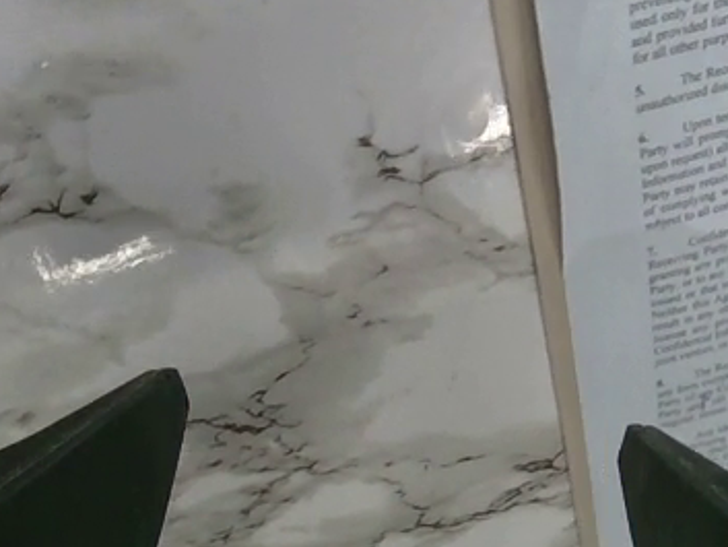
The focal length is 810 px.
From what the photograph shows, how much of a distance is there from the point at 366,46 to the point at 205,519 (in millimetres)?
139

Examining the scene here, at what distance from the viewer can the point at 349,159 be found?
204 mm

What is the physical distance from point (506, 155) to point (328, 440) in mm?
95

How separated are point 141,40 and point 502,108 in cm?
8.7

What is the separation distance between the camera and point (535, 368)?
9.53 inches

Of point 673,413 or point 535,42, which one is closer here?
point 535,42

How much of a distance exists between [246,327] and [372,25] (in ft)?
0.27

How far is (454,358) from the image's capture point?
233 millimetres

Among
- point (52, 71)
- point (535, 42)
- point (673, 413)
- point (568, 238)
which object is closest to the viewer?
point (52, 71)

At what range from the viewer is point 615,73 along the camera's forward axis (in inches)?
8.30

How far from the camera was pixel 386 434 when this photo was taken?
0.783ft

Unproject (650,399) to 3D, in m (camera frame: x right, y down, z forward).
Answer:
(0.095, 0.041, 0.257)

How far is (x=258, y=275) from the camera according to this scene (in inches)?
8.27

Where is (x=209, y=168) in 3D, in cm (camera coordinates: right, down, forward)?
(-3.6, -2.5, 19.7)

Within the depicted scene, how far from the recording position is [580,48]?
0.676 feet

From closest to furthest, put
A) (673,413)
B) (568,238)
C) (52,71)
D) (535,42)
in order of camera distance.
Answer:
(52,71)
(535,42)
(568,238)
(673,413)

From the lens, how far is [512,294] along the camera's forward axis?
230mm

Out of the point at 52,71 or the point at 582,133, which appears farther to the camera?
the point at 582,133

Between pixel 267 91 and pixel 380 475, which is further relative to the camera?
pixel 380 475

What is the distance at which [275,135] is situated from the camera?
197 mm

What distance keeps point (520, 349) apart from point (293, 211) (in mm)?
81

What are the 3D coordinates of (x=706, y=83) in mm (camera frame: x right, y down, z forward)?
(94, -52, 218)
